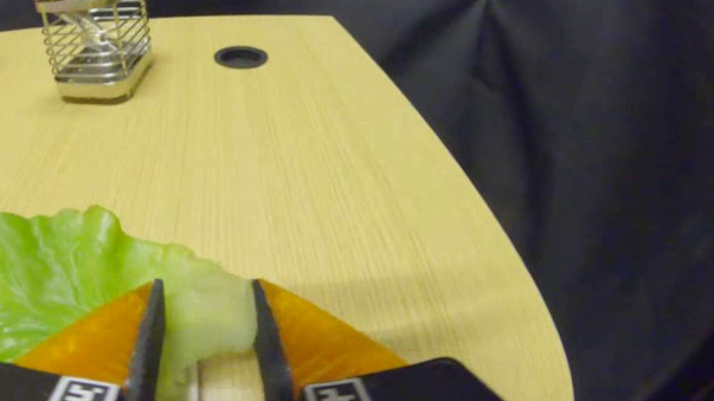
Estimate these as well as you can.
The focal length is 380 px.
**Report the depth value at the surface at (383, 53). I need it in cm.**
That's 71.0 cm.

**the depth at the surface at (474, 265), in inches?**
Estimated at 8.9 in.

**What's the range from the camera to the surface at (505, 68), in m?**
Roughly 0.658 m from the viewpoint.

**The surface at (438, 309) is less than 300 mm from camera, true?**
yep

